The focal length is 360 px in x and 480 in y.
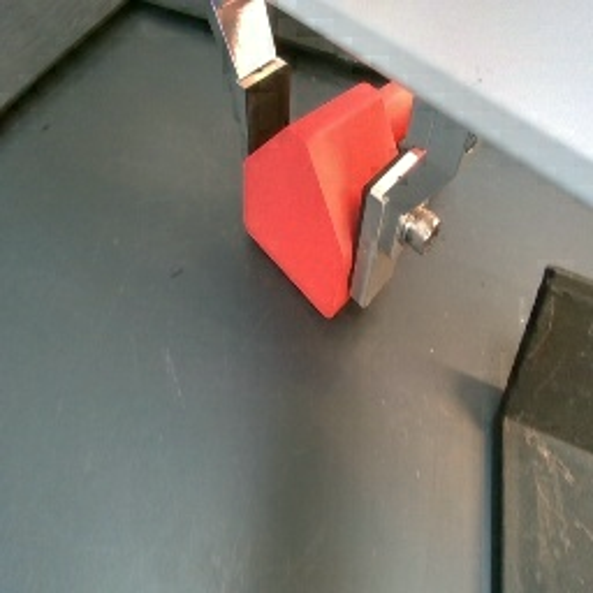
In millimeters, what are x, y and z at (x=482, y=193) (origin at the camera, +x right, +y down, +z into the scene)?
(100, -41, 187)

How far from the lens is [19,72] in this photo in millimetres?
190

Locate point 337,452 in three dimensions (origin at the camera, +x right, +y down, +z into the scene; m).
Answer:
(0.016, 0.039, 0.122)

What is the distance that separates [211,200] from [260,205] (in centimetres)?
3.4

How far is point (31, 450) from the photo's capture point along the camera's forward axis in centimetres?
11.6

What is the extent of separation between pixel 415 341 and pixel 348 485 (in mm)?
52

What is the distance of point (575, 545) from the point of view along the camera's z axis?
0.349 feet

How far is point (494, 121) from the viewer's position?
0.202 ft

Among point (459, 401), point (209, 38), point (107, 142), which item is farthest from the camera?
point (209, 38)

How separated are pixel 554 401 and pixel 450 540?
0.163 ft

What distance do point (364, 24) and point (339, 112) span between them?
5.9cm

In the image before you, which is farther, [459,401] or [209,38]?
[209,38]

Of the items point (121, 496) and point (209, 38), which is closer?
point (121, 496)

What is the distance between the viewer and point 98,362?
132 mm

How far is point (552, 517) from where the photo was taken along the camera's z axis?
0.359 feet

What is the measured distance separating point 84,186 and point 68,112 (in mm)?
50

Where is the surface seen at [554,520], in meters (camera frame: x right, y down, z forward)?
(0.080, 0.050, 0.109)

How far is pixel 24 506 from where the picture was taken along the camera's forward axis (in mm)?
109

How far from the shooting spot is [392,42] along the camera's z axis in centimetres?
6.9

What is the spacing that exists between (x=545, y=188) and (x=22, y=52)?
284mm

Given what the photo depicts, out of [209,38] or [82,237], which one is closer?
[82,237]

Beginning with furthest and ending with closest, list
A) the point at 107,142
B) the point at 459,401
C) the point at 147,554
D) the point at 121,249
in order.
the point at 107,142 → the point at 121,249 → the point at 459,401 → the point at 147,554

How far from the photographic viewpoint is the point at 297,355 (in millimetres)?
138
